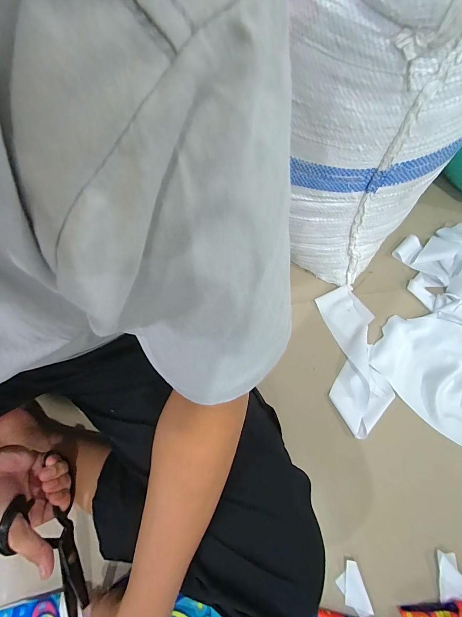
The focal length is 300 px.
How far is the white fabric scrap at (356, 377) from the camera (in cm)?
48.9
